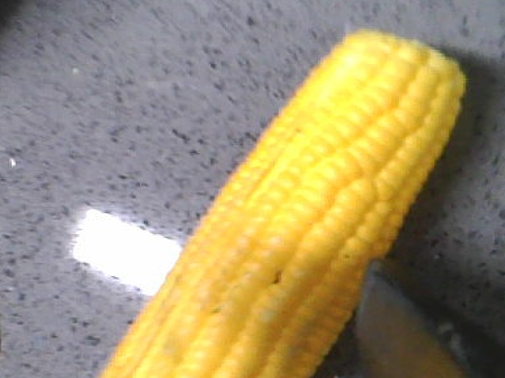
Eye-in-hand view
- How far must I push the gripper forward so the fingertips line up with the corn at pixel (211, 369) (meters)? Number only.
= 0.034
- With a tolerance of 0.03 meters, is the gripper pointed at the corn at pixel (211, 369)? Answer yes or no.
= no
